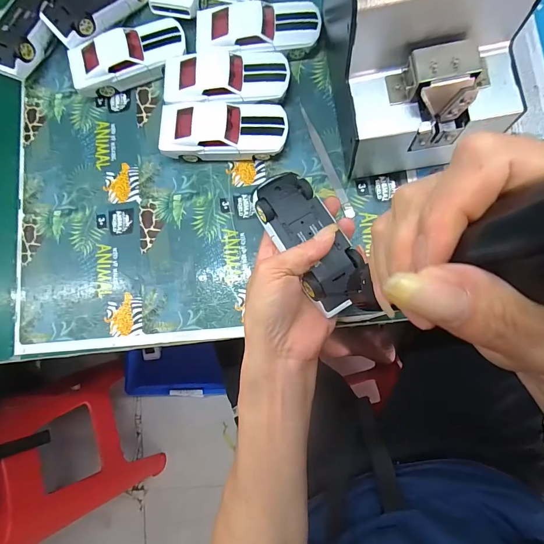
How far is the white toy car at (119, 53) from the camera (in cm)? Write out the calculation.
Opposite edges: (70, 70), (186, 45)
True size across the line of sight ≈ 12.9 cm
Apparent size = √((186 − 70)² + (70 − 45)²) = 119 px
Focal length ≈ 340 px
Distance = focal length × true size ÷ apparent size = 340 × 12.9 ÷ 119 = 36.9 cm
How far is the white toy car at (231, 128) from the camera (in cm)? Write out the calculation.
Opposite edges: (159, 133), (288, 129)
True size across the line of sight ≈ 13.2 cm
Apparent size = √((288 − 159)² + (133 − 129)²) = 129 px
Distance = focal length × true size ÷ apparent size = 340 × 13.2 ÷ 129 = 34.8 cm
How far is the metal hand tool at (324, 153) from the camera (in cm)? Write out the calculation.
Opposite edges: (299, 104), (351, 218)
True size across the line of sight ≈ 12.8 cm
Apparent size = √((351 − 299)² + (218 − 104)²) = 125 px
Distance = focal length × true size ÷ apparent size = 340 × 12.8 ÷ 125 = 34.8 cm
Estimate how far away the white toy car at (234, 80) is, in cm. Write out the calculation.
Opposite edges: (164, 77), (290, 76)
True size across the line of sight ≈ 13.1 cm
Apparent size = √((290 − 164)² + (77 − 76)²) = 126 px
Distance = focal length × true size ÷ apparent size = 340 × 13.1 ÷ 126 = 35.3 cm
